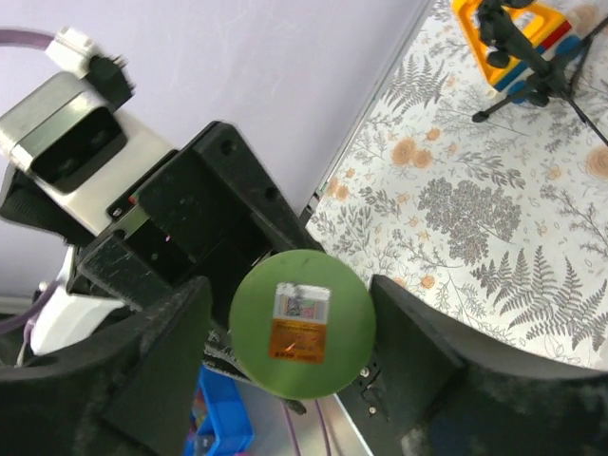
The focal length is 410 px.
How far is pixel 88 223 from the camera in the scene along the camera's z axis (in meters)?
0.197

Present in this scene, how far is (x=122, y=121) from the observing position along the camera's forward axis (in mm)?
196

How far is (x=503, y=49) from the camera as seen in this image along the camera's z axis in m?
0.392

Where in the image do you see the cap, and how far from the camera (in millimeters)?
(301,320), 137 millimeters

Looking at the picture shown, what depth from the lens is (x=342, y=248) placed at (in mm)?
727

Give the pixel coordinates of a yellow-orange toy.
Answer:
(467,13)

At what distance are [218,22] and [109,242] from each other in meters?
0.561

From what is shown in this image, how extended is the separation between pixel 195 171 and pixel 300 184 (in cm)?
66.5

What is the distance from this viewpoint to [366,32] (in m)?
0.751

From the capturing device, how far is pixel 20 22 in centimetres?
52.6

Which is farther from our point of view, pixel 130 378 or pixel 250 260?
pixel 250 260

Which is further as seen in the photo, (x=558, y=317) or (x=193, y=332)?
(x=558, y=317)

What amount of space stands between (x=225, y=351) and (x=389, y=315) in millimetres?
97

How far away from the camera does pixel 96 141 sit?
179mm

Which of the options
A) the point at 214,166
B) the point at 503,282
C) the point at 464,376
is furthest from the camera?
the point at 503,282

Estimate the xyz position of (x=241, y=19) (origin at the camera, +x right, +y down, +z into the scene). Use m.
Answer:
(-0.099, -0.329, 0.647)

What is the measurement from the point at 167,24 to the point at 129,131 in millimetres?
494

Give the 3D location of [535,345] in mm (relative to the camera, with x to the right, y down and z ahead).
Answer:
(254, 129, 455)

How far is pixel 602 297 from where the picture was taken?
1.368 feet
